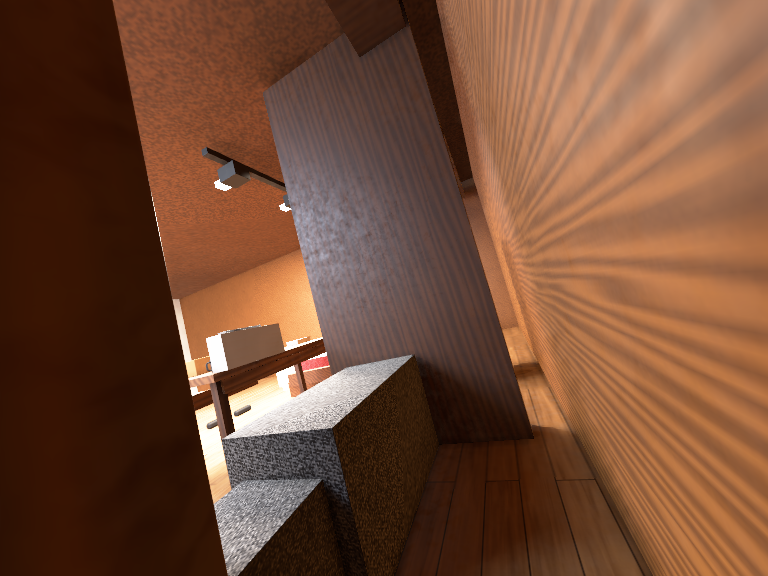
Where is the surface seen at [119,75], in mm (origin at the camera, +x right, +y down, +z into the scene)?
(-133, -107, 138)

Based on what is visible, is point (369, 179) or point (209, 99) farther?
point (209, 99)

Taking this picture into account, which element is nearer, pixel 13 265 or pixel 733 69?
pixel 13 265

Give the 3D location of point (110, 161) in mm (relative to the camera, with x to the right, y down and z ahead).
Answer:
(-123, -57, 124)

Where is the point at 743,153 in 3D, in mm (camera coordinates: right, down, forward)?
(225, -84, 172)

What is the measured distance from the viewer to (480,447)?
4.920ft

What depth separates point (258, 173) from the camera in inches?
117.53

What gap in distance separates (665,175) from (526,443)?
61.75 inches

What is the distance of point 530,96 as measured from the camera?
53.9 cm

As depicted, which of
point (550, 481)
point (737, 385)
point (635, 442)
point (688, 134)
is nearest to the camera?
point (688, 134)

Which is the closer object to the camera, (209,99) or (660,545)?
(660,545)

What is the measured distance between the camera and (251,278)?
7.105 meters

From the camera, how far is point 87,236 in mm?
110

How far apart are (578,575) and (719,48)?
1.172 metres

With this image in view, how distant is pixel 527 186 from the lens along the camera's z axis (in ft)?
2.641

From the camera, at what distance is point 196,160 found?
276.2cm

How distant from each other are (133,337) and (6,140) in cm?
8.0

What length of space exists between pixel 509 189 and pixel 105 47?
126.2 centimetres

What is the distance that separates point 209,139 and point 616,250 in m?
3.188

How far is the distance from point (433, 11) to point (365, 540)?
296.1 cm

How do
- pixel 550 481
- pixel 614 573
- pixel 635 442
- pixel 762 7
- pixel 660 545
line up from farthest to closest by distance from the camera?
1. pixel 550 481
2. pixel 614 573
3. pixel 660 545
4. pixel 635 442
5. pixel 762 7

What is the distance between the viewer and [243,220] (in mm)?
4314

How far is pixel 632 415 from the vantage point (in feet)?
1.677
